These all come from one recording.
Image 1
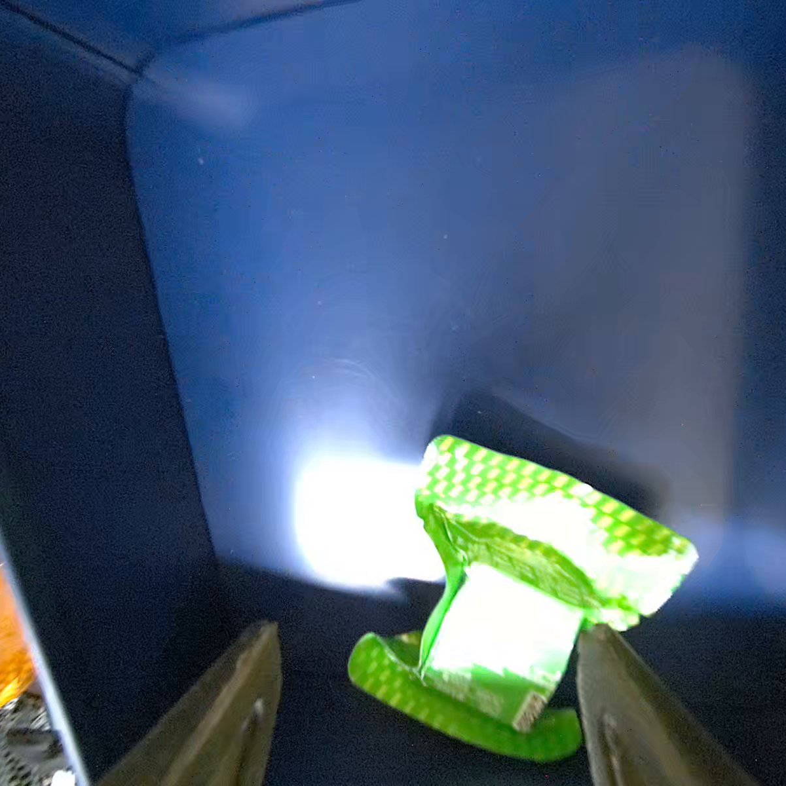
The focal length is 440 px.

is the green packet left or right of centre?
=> right
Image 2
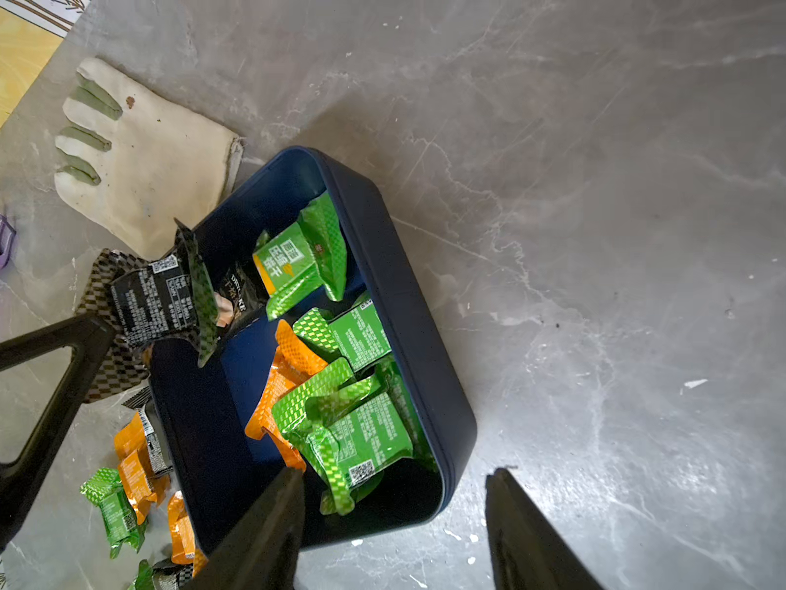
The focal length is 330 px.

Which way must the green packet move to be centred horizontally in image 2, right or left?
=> right
